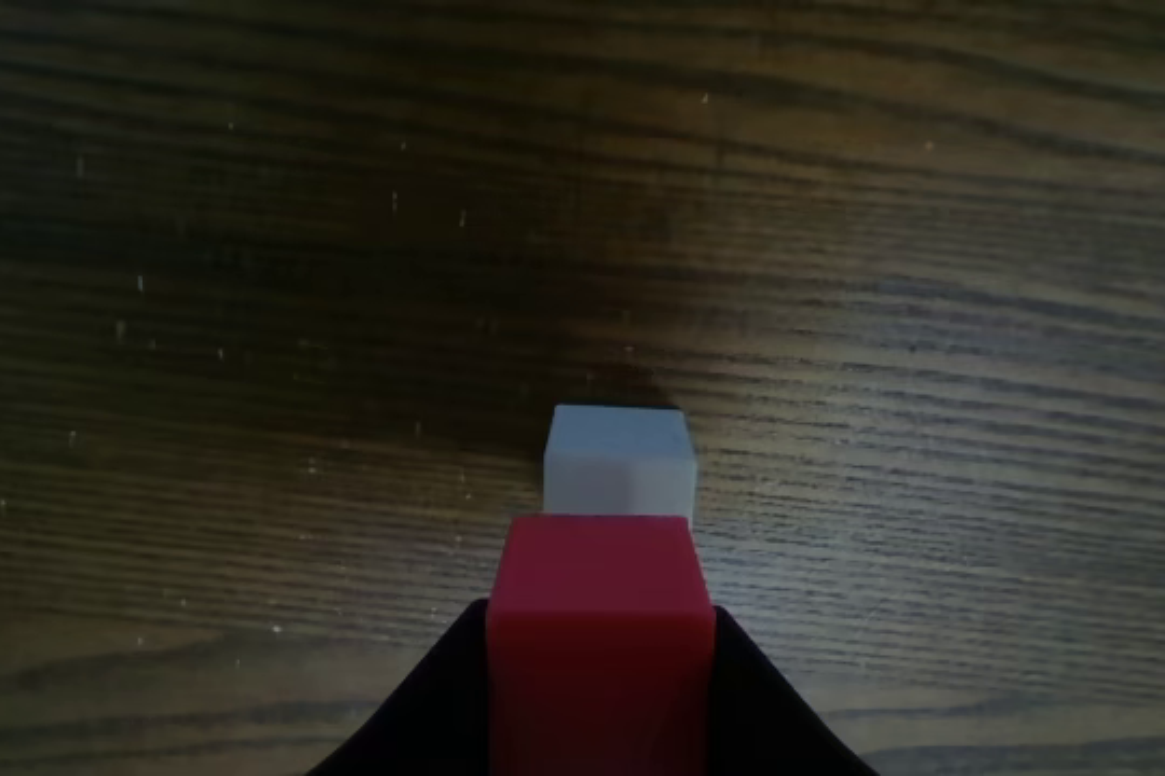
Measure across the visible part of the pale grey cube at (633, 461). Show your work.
Real span ≈ 2.5 cm
Edge pixels: (544, 457), (695, 464)
Span in the image = sqrt((695 - 544)^2 + (464 - 457)^2) = 151 px
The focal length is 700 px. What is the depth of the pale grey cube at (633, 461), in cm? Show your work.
Distance from the camera = focal length * real span / span in the image = 700 * 2.5 / 151 = 11.6 cm
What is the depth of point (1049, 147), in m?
0.127
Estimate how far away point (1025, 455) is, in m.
0.144
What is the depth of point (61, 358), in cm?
14.2
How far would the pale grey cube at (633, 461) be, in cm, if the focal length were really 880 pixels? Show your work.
Distance from the camera = focal length * real span / span in the image = 880 * 2.5 / 151 = 14.6 cm
